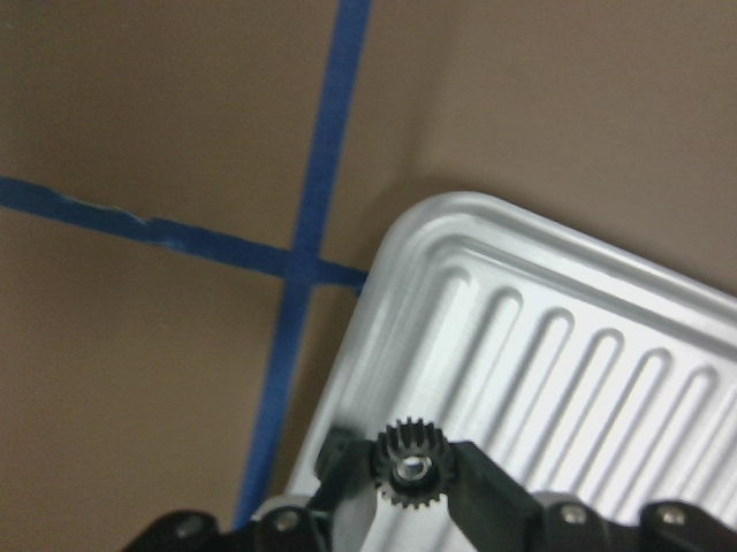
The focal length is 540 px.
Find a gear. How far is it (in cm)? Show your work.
Location: (412, 457)
Endpoints: (413, 422), (413, 506)
Size in pixels = 506 - 422 = 84 px
Real size ≈ 2.4 cm
Distance = focal length * real size / size in pixels = 540 * 2.4 / 84 = 15.4 cm
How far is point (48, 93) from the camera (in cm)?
16.9
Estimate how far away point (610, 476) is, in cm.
20.4
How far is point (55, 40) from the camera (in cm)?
16.6
